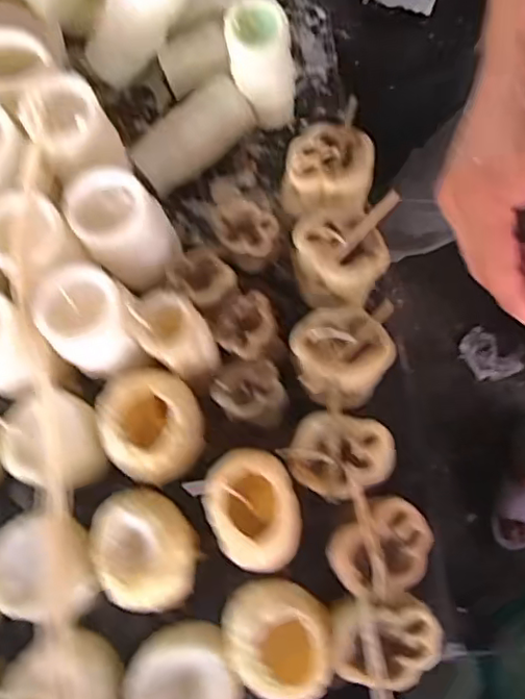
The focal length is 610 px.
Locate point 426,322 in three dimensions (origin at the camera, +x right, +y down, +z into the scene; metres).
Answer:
(0.337, -0.046, 1.215)

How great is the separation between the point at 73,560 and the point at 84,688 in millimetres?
84

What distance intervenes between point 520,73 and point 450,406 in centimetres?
91.9

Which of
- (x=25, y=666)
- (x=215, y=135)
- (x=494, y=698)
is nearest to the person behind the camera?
(x=25, y=666)

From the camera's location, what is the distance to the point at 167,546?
0.42 metres

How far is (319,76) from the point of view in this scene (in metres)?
0.61

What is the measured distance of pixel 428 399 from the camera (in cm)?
117.2

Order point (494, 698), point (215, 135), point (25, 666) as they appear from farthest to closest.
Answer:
point (494, 698) > point (215, 135) > point (25, 666)

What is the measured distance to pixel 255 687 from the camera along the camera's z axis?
1.268 ft

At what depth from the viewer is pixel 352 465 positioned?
1.402ft

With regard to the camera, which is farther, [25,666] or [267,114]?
[267,114]

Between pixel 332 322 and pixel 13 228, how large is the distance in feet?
0.78

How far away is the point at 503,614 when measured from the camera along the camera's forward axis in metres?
0.88

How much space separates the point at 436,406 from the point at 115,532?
2.838 feet

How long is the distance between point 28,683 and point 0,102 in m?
0.42

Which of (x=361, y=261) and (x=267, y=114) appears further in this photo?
(x=267, y=114)

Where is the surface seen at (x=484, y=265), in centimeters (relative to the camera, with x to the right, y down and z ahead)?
(12.8, -4.5, 34.2)

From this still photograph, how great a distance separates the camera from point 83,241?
470 mm

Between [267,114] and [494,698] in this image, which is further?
[494,698]

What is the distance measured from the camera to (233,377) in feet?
1.56

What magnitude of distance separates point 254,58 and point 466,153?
0.793ft

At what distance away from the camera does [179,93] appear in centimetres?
59.8

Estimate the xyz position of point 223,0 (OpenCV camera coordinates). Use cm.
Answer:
(-2.9, -30.5, 59.1)
